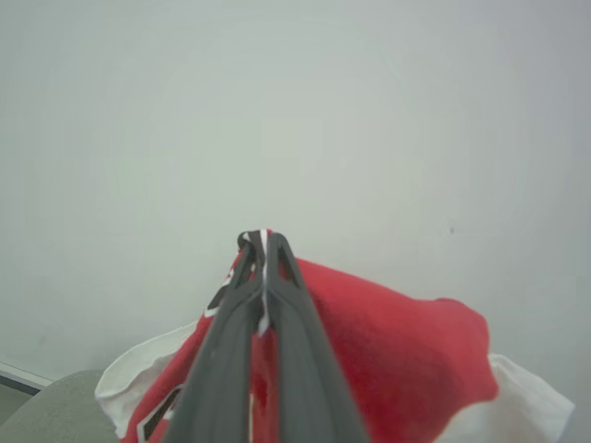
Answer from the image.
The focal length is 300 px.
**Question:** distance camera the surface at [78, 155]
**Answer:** 37.0 centimeters

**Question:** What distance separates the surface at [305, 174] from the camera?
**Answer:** 37.9 centimeters

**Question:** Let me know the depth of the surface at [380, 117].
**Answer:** 35.9 centimeters

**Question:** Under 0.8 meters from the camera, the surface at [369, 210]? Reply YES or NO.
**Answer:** YES

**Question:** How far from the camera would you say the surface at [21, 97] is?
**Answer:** 34.6 centimeters

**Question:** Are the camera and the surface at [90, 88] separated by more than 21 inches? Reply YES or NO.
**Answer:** NO

